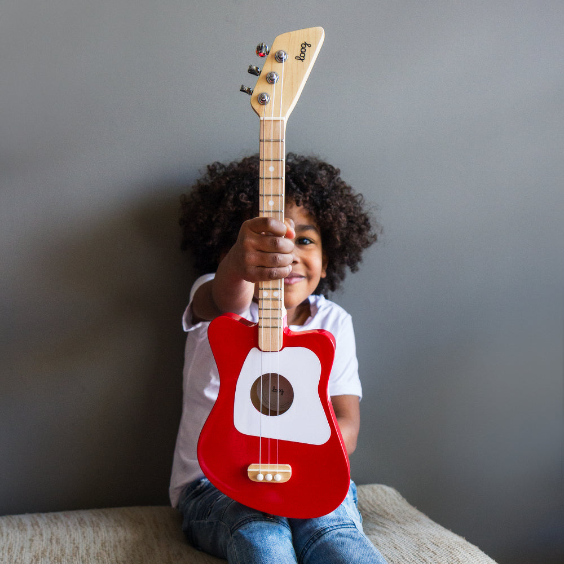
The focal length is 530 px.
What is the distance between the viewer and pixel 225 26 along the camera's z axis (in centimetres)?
110

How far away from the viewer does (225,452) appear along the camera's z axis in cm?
81

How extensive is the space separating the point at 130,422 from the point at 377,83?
36.1 inches

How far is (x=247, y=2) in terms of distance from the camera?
110cm

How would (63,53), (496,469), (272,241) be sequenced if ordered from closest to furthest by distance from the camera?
(272,241)
(63,53)
(496,469)

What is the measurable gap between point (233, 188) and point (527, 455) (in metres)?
0.93

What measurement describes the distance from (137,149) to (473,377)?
2.99 feet

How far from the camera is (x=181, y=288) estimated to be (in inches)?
45.1

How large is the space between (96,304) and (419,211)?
2.43 feet

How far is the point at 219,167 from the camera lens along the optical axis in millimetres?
1106

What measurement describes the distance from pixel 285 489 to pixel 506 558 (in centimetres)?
79

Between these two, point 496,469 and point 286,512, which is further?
point 496,469

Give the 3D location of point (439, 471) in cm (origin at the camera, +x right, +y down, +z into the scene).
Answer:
(37, 45, 124)

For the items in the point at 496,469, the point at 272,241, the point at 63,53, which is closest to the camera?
the point at 272,241

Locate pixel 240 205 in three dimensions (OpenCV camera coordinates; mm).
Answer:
(-84, -154, 1060)

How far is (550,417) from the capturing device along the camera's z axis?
125 centimetres

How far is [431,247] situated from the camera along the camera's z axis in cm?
120

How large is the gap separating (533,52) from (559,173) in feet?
0.92

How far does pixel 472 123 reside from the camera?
118cm

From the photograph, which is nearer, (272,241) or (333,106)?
(272,241)

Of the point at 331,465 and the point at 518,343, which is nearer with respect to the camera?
the point at 331,465

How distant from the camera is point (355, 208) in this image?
3.69 ft

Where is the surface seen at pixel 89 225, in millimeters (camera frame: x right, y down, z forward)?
(-402, -117, 1098)
